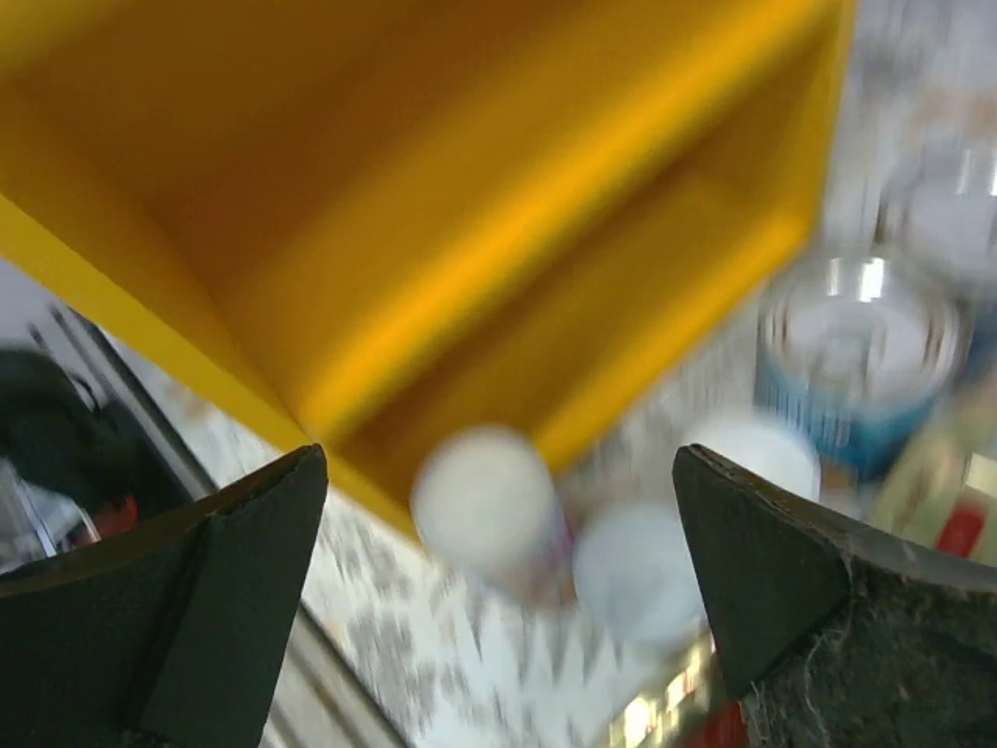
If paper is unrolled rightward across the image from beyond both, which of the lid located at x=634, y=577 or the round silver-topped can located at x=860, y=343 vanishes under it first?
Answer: the lid
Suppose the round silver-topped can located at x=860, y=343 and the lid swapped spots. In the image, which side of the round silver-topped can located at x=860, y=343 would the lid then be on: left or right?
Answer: right
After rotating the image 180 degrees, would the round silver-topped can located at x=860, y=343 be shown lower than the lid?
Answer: yes
